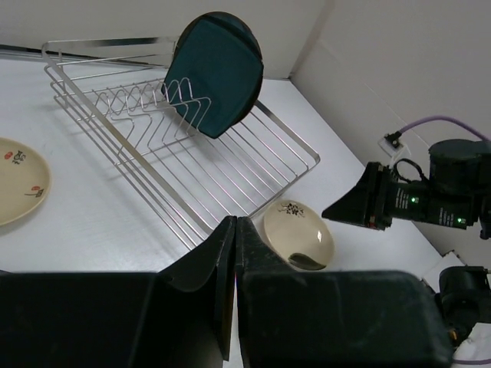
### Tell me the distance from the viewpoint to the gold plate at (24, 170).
About 41.4 centimeters.

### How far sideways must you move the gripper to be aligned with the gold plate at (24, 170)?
Left 30.4 centimeters.

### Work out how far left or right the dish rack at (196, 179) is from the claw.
Left 8.7 centimeters.

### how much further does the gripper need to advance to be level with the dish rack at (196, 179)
About 28.0 centimeters.

